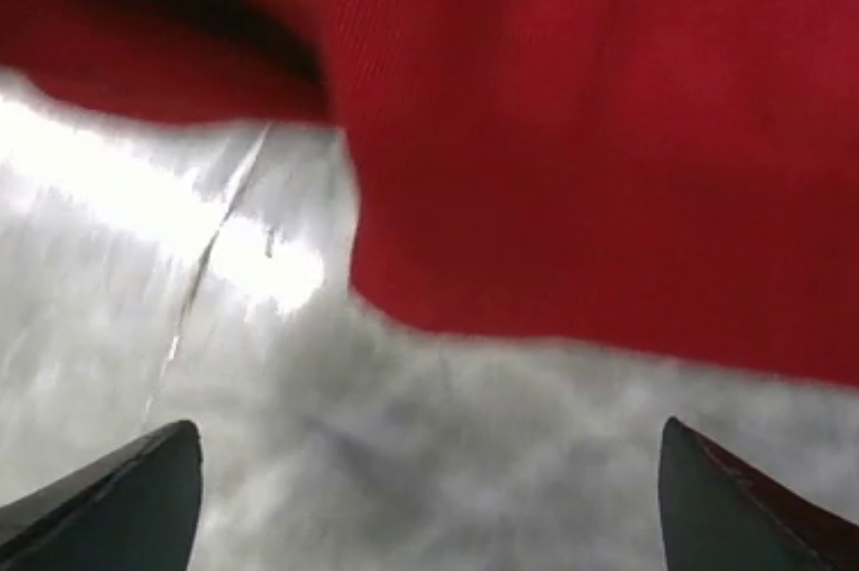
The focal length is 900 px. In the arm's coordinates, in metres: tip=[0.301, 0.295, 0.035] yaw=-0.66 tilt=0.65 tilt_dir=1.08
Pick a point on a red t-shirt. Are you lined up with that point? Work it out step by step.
Red t-shirt: at (739, 67)
Spot straight below the gripper: (445, 405)
Gap right in the image ≈ 0.047 m
Gap up in the image ≈ 0.060 m
Image right, in the arm's axes = (cos(yaw), sin(yaw)) = (cos(-0.66), sin(-0.66)) = (0.790, -0.613)
Image up, in the arm's axes = (-sin(yaw), cos(yaw)) = (0.613, 0.790)
Move = gap right × image right + gap up × image up = 0.047 × (0.790, -0.613) + 0.060 × (0.613, 0.790) = (0.074, 0.019) m
Target = tip + move = (0.301, 0.295) + (0.074, 0.019) = (0.375, 0.314) m
Distance to move = √(0.074² + 0.019²) = 0.076 m
Lined up (within 0.02 m)? 0.076 ≥ 0.02, so no
